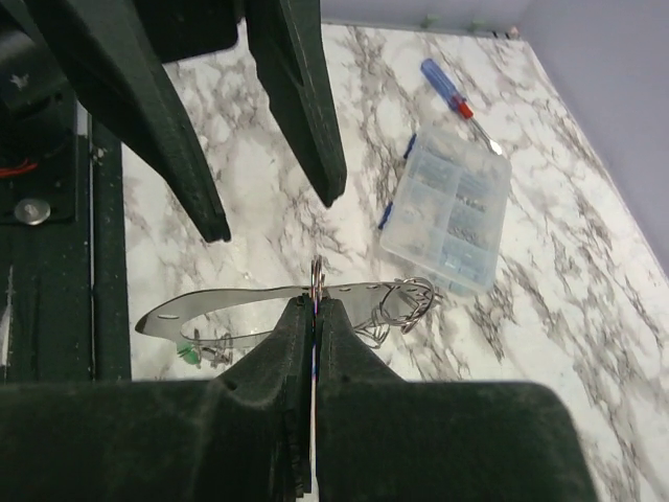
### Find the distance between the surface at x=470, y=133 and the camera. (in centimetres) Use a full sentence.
In this image, the depth of the surface at x=470, y=133 is roughly 61.5 cm.

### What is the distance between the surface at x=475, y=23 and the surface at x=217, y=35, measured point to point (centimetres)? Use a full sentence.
The Euclidean distance from the surface at x=475, y=23 to the surface at x=217, y=35 measures 78.7 cm.

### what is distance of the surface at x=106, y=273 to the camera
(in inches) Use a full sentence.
Looking through the camera, the surface at x=106, y=273 is about 15.6 in away.

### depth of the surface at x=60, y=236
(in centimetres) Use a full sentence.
The camera is separated from the surface at x=60, y=236 by 39.6 cm.

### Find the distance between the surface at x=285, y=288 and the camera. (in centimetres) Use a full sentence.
Looking through the camera, the surface at x=285, y=288 is about 42.2 cm away.

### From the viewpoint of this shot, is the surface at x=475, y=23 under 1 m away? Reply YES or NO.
YES.

